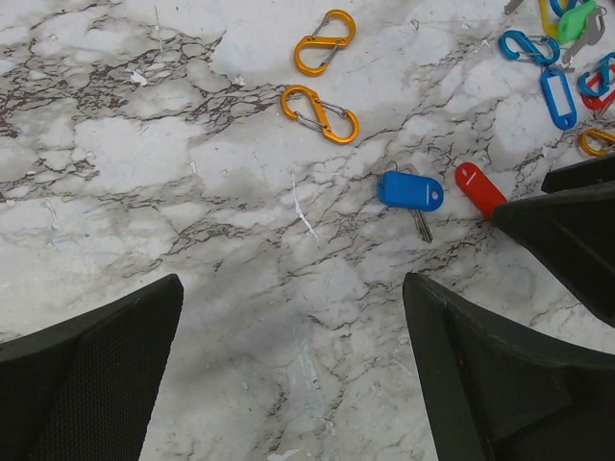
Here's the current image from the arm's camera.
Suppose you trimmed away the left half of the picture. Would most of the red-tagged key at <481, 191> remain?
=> yes
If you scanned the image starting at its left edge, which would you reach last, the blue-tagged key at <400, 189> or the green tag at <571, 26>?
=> the green tag
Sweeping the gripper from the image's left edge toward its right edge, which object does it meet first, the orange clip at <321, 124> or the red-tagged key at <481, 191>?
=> the orange clip
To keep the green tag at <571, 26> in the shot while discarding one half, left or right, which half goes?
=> left
